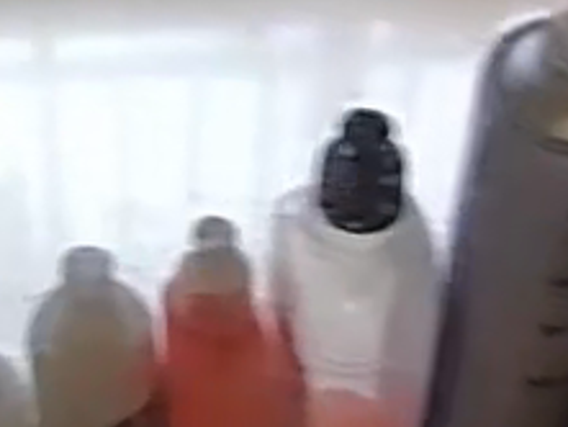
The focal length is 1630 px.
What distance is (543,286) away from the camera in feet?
1.781

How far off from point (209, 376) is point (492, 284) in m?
0.107

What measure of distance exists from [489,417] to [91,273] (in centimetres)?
15.4

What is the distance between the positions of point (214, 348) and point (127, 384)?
0.113 ft

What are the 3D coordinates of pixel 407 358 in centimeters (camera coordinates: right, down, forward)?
(5.1, 6.0, 67.6)

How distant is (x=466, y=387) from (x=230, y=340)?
0.087 meters

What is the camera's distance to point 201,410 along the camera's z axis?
0.593m

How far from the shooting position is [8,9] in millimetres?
2915

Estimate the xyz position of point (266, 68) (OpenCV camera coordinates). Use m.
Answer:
(-0.032, -0.263, 2.951)

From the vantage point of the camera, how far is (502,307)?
55.7cm

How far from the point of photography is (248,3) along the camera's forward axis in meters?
2.898

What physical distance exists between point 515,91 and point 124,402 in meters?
0.182

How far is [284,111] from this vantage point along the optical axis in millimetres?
2980

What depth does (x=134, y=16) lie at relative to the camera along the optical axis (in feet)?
9.619

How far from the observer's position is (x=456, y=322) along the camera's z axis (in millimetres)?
573

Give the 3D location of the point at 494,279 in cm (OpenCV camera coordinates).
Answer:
(7.2, 2.2, 55.1)

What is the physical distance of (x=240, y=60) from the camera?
9.700ft
